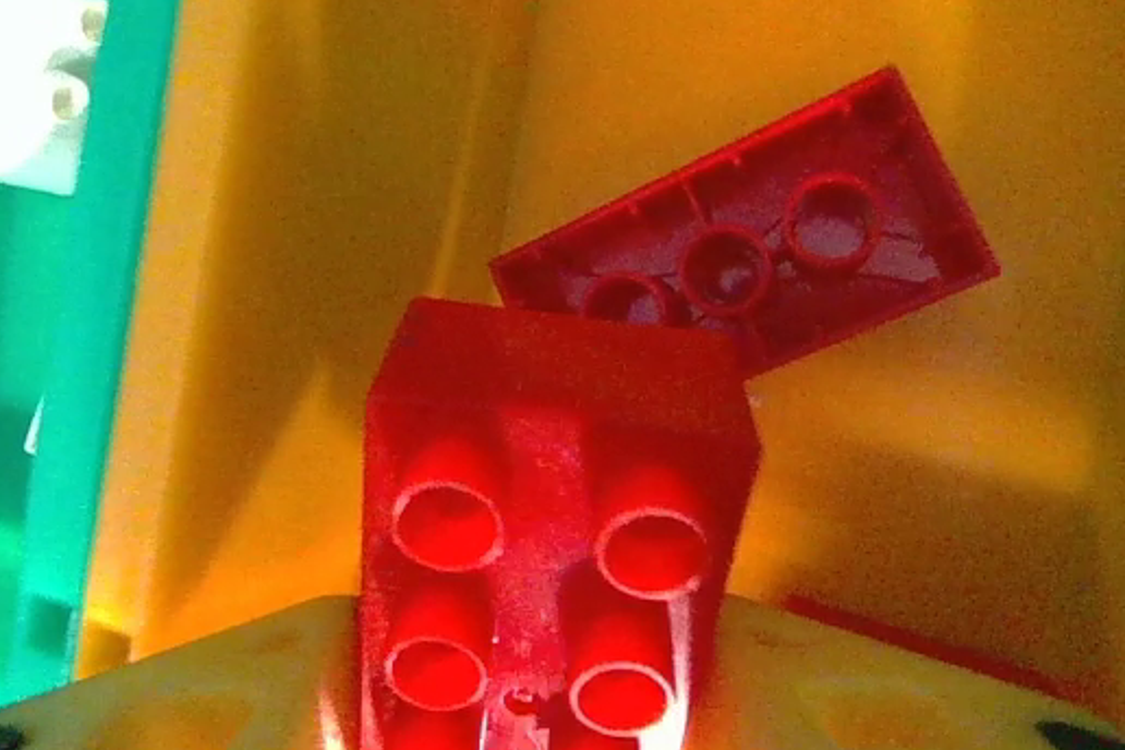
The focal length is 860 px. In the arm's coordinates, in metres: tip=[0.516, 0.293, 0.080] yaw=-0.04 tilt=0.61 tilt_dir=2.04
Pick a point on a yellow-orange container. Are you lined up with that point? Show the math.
Yellow-orange container: pixel (315, 225)
Going straight down, the gripper lands at: (521, 637)
Gap right in the picture ≈ -0.025 m
Gap up in the picture ≈ 0.046 m
Picture right, in the arm's axes = (cos(yaw), sin(yaw)) = (cos(-0.04), sin(-0.04)) = (0.999, -0.040)
Picture up, in the arm's axes = (-sin(yaw), cos(yaw)) = (0.040, 0.999)
Move = gap right × picture right + gap up × picture up = -0.025 × (0.999, -0.040) + 0.046 × (0.040, 0.999) = (-0.023, 0.047) m
Target = tip + move = (0.516, 0.293) + (-0.023, 0.047) = (0.493, 0.340) m
Distance to move = √((-0.023)² + 0.047²) = 0.052 m
Lined up (within 0.02 m)? 0.052 ≥ 0.02, so no
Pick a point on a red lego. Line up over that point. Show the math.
Red lego: pixel (554, 533)
Going straight down, the gripper lands at: (521, 637)
Gap right in the picture ≈ 0.010 m
Gap up in the picture ≈ 0.015 m
Picture right, in the arm's axes = (cos(yaw), sin(yaw)) = (cos(-0.04), sin(-0.04)) = (0.999, -0.040)
Picture up, in the arm's axes = (-sin(yaw), cos(yaw)) = (0.040, 0.999)
Move = gap right × picture right + gap up × picture up = 0.010 × (0.999, -0.040) + 0.015 × (0.040, 0.999) = (0.011, 0.015) m
Target = tip + move = (0.516, 0.293) + (0.011, 0.015) = (0.527, 0.308) m
Distance to move = √(0.011² + 0.015²) = 0.019 m
Already lined up (within 0.02 m)? 0.019 < 0.02, so yes
